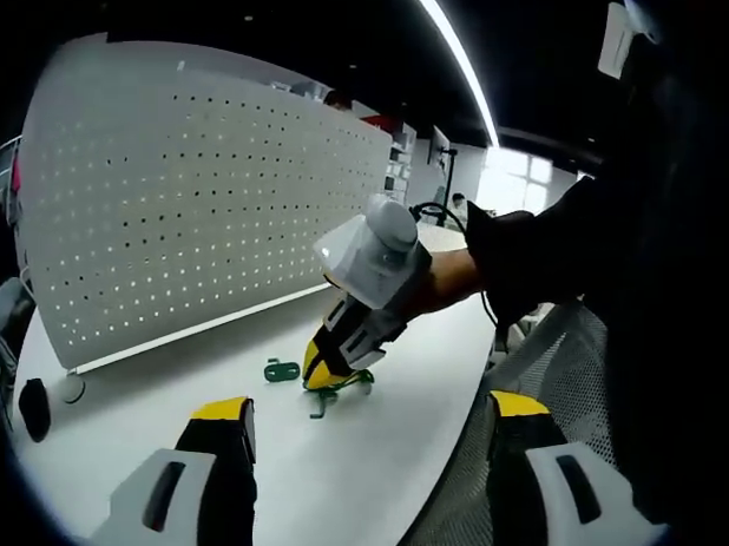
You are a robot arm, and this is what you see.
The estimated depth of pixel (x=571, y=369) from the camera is 180 mm.
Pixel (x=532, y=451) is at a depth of 53 mm.
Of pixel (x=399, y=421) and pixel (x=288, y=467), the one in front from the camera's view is pixel (x=288, y=467).
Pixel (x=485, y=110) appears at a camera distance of 2827 mm.
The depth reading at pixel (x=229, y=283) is 348 mm.
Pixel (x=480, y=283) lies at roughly 225 mm from the camera.
